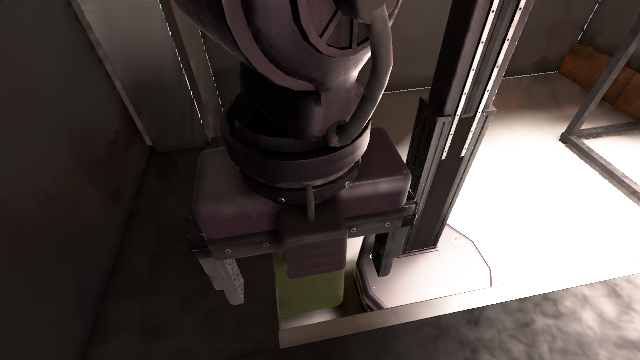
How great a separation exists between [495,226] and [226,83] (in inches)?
80.97

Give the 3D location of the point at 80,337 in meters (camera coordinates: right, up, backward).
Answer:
(-0.367, -0.241, -0.470)

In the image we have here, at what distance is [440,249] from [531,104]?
194.2cm

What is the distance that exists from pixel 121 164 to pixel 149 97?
0.545ft

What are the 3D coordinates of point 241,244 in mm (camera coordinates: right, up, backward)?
(-43, -35, -167)

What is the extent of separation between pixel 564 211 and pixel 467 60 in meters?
1.51

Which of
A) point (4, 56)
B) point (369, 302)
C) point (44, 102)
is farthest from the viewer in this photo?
point (369, 302)

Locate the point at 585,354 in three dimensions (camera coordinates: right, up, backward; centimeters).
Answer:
(38.5, -25.3, -44.4)

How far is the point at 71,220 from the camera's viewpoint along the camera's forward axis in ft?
1.60

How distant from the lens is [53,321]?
1.391 ft

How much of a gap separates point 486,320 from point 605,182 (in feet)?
6.60

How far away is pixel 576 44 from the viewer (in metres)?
2.63

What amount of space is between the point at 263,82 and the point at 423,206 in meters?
0.98

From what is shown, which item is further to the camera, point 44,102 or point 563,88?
point 563,88

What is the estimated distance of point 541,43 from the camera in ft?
8.60

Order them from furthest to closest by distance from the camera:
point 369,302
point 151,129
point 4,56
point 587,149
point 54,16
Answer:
point 587,149
point 369,302
point 151,129
point 54,16
point 4,56

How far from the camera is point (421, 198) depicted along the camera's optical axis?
100.0 cm

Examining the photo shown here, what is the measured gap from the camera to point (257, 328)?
19.27 inches

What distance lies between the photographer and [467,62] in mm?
685

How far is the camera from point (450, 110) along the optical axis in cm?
77.2

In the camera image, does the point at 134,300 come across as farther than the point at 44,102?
Yes

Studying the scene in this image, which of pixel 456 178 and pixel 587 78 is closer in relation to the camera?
pixel 456 178

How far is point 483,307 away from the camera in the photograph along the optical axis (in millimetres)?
495
